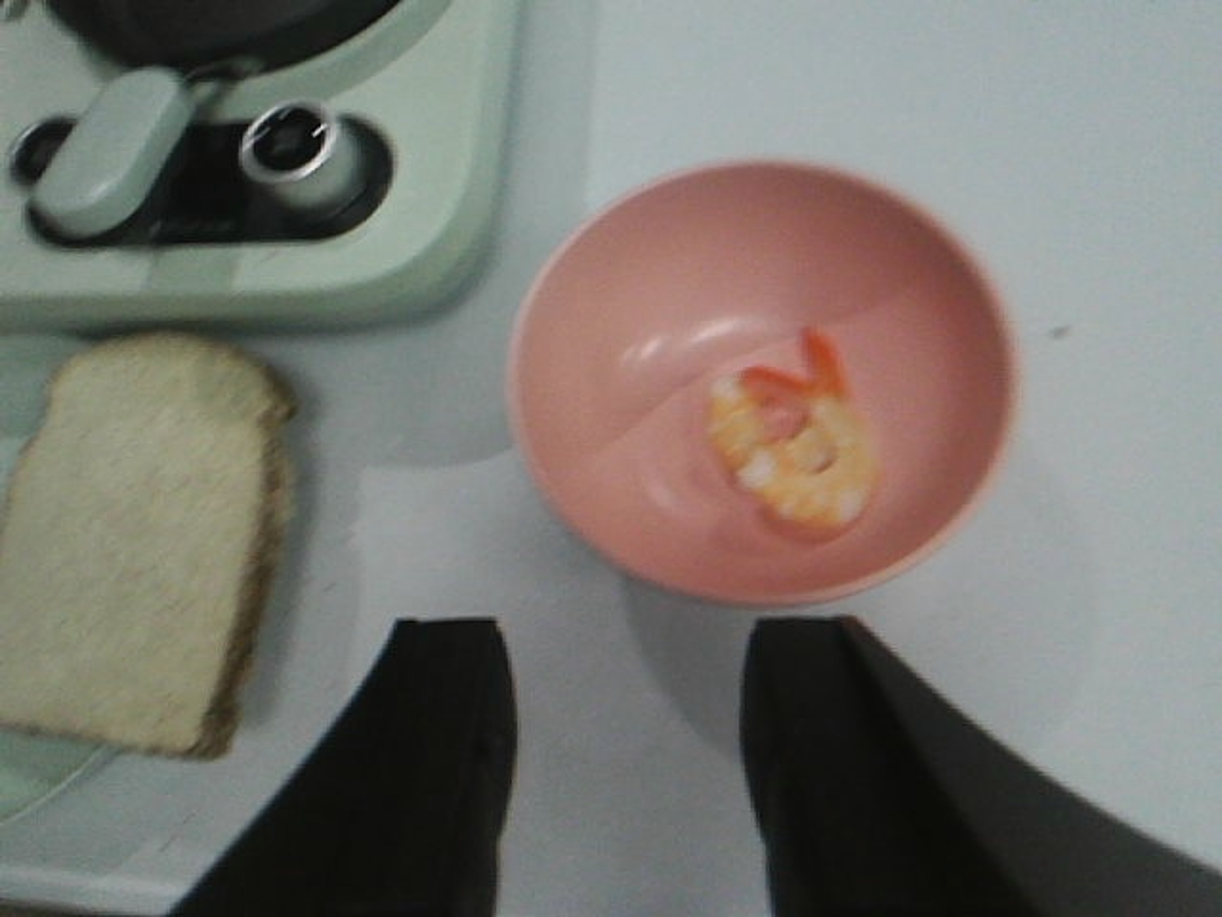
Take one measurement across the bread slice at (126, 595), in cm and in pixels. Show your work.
Actual size ≈ 13.2 cm
Edges: (94, 740), (185, 335)
Size in pixels = sqrt((185 - 94)^2 + (740 - 335)^2) = 415 px
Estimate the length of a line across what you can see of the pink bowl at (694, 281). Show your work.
Actual size ≈ 13.4 cm
Edges: (508, 382), (1014, 382)
Size in pixels = 1014 - 508 = 506 px
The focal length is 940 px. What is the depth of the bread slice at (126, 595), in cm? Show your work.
Distance from the camera = focal length * actual size / size in pixels = 940 * 13.2 / 415 = 29.9 cm
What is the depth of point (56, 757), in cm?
31.3
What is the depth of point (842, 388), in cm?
29.6
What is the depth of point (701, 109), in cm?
36.2
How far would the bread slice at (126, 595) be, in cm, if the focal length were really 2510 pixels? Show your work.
Distance from the camera = focal length * actual size / size in pixels = 2510 * 13.2 / 415 = 79.8 cm
